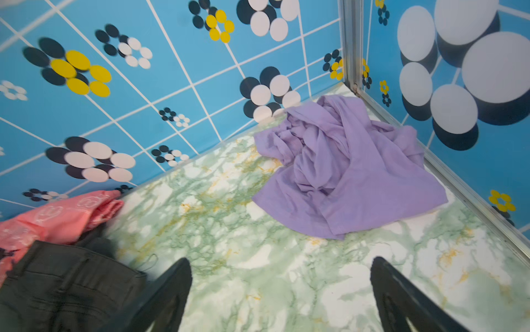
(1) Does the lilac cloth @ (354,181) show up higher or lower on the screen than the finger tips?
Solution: higher
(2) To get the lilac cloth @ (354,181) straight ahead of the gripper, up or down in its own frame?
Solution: down
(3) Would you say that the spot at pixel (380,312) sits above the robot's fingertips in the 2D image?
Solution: no
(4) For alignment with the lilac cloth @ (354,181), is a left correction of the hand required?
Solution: no
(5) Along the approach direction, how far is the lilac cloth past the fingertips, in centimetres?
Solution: 19.1 cm
